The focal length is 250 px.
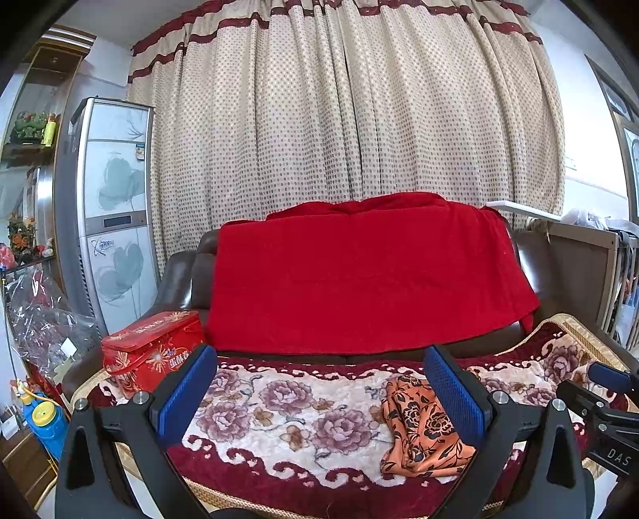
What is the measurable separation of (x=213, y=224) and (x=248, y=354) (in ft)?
2.394

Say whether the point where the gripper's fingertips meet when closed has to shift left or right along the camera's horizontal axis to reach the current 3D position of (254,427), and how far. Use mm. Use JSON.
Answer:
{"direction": "left", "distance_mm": 143}

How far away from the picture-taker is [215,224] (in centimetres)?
118.8

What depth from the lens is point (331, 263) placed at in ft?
2.868

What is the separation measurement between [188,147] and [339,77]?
34.79 inches

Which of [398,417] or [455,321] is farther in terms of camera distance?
[455,321]

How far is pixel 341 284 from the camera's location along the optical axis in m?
0.840

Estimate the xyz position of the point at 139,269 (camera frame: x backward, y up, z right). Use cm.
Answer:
(-111.8, 2.7, -100.7)

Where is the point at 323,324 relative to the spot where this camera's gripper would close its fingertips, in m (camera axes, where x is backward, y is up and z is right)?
(-0.669, -0.132, 0.016)

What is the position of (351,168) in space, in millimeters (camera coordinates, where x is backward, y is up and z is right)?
(-1030, 476, 150)

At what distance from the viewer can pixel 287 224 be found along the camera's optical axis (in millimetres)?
970

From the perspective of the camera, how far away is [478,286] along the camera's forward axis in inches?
28.17

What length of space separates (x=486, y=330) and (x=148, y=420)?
0.866m

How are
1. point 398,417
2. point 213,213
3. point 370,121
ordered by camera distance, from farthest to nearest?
point 213,213 → point 370,121 → point 398,417

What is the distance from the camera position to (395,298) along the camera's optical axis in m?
0.781

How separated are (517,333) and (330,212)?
0.895 m

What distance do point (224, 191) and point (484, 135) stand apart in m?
1.381

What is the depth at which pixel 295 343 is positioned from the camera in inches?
31.04

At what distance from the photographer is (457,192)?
100.5 centimetres

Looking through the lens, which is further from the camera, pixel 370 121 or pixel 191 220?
pixel 191 220

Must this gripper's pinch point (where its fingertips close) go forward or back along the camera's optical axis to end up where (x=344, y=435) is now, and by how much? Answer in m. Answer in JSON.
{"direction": "forward", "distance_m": 0.306}

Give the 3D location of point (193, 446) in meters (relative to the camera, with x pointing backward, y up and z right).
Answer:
(-0.381, -0.374, -0.272)

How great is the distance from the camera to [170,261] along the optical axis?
117.1 cm

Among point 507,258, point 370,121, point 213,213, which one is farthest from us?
point 213,213

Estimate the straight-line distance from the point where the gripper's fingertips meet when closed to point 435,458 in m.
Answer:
0.350

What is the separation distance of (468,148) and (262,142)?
3.307 feet

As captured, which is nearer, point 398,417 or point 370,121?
point 398,417
